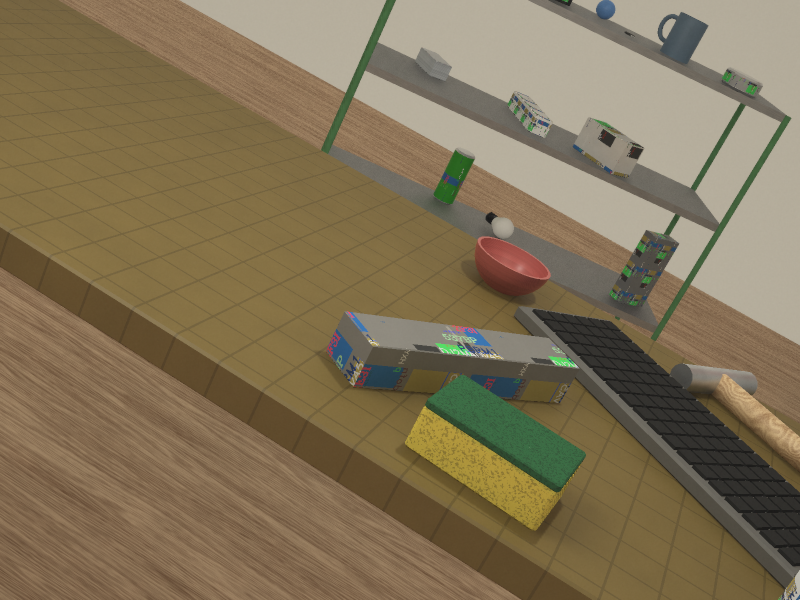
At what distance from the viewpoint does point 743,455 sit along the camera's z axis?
36.31 inches

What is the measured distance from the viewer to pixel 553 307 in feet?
3.613

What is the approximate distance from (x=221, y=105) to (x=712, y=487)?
685 mm

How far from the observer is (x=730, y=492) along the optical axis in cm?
84.1

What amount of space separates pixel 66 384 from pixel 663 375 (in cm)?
160.2

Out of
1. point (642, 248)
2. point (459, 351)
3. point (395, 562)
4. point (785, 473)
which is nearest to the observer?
point (459, 351)

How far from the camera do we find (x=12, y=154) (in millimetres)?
854

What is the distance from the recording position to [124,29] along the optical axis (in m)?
4.934

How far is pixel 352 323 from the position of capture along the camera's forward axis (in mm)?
767

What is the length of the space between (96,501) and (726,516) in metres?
1.458

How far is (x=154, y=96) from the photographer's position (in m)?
1.138

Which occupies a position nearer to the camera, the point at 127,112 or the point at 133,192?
the point at 133,192

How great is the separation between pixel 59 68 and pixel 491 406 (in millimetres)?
615

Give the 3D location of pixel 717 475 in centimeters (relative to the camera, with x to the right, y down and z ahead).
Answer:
(25.3, 14.0, 86.2)

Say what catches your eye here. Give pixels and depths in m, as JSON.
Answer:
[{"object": "bowl", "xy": [503, 274], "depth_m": 1.041}, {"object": "hammer", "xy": [741, 404], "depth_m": 1.036}]

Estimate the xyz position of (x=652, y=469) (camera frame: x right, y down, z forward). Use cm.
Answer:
(20.1, 13.5, 85.9)

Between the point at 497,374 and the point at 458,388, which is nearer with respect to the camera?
the point at 458,388

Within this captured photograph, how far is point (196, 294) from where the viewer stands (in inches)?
30.71
